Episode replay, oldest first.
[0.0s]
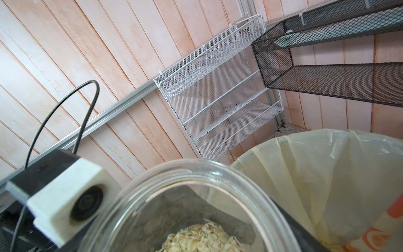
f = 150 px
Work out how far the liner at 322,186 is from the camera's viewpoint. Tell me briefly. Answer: Roughly 10.0 inches from the viewpoint.
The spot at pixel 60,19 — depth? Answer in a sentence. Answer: I'd estimate 14.3 inches.
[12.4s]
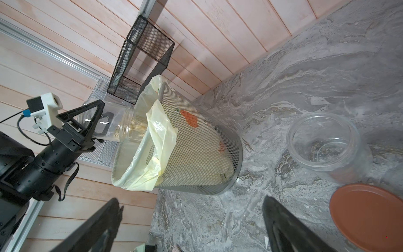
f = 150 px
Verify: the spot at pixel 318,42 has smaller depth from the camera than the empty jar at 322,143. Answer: no
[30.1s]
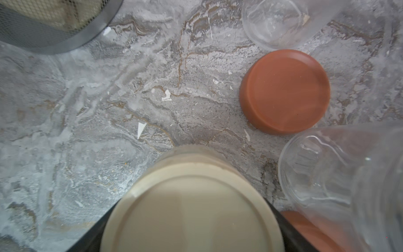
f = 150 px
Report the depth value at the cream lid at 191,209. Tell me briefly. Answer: Around 2.7 inches.
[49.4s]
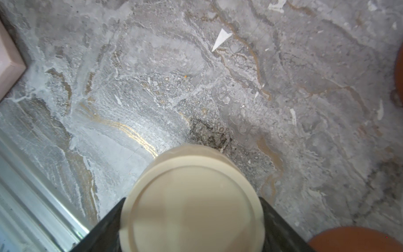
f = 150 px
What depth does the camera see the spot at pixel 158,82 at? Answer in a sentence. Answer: It's roughly 5.5 inches from the lens.
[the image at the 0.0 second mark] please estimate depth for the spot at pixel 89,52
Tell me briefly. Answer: 15.8 inches.
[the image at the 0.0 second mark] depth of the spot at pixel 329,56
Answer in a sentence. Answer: The spot at pixel 329,56 sits about 16.2 inches away.
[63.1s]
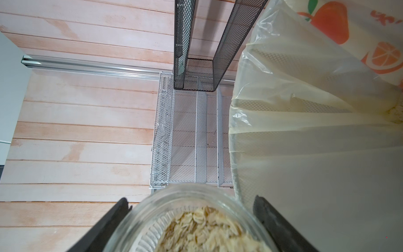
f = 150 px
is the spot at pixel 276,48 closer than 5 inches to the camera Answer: no
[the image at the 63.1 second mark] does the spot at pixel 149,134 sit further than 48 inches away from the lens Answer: no
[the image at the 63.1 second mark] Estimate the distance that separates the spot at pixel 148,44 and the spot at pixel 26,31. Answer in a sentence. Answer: My estimate is 14.7 inches.
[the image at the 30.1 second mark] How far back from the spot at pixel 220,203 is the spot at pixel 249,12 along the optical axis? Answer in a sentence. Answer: I'd say 4.4 inches.
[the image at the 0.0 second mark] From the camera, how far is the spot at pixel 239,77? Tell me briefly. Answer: About 21.8 inches from the camera.
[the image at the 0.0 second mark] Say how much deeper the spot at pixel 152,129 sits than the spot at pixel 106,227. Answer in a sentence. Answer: The spot at pixel 152,129 sits 17.9 inches further back.
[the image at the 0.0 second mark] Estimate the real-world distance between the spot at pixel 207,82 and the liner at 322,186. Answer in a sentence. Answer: My estimate is 15.7 inches.
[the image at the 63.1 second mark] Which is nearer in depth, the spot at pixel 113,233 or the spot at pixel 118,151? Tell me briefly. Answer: Going with the spot at pixel 113,233.
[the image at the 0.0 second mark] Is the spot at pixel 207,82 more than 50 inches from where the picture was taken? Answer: no
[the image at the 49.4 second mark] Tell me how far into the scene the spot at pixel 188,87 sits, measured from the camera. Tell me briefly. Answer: 5.3 inches from the camera.
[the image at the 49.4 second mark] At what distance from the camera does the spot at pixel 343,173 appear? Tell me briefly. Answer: 4.7 inches or so.
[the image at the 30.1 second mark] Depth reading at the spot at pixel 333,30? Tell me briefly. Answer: Roughly 6.9 inches.
